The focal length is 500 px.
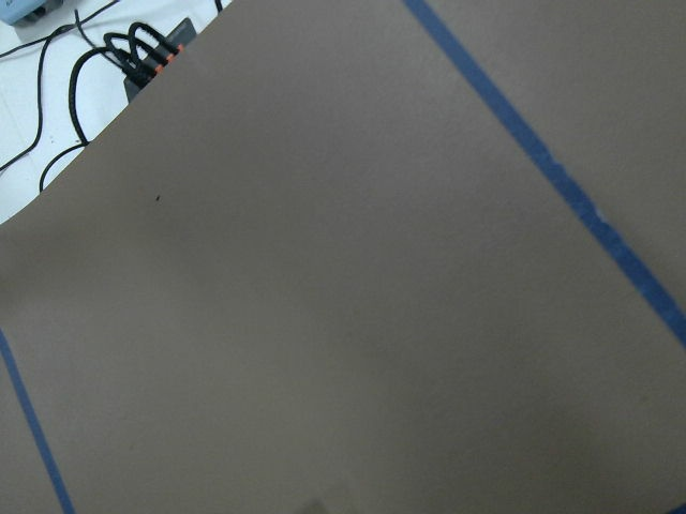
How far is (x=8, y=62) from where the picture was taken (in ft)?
1.922

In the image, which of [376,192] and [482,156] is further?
[376,192]

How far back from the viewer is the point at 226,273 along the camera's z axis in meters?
0.331

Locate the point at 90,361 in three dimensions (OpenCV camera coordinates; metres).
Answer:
(-0.187, 0.078, 0.365)

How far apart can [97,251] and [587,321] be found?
0.334 metres

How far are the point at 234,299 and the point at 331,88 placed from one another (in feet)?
0.494

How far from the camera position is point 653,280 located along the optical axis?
9.58 inches

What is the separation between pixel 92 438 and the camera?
1.174ft

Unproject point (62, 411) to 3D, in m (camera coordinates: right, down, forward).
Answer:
(-0.211, 0.117, 0.370)

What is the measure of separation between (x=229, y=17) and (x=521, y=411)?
31.6cm

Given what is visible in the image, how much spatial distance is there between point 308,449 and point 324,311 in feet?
0.274

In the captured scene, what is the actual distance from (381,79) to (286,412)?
21.3cm

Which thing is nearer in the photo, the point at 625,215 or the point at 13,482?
the point at 625,215

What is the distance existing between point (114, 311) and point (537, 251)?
29.1cm

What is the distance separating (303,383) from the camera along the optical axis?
0.304 metres

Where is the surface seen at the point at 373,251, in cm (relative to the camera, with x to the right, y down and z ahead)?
(1.7, -0.3, 29.6)

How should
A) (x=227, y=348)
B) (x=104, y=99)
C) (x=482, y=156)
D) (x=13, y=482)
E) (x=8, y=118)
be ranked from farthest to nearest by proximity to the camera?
(x=8, y=118) → (x=104, y=99) → (x=13, y=482) → (x=227, y=348) → (x=482, y=156)

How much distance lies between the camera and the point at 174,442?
33.3cm

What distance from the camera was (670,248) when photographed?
0.794 ft

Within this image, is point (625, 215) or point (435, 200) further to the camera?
point (435, 200)

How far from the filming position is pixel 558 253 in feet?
0.852

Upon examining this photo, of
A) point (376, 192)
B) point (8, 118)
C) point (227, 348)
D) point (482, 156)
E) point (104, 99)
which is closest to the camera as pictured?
point (482, 156)

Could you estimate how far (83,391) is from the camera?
0.365 m
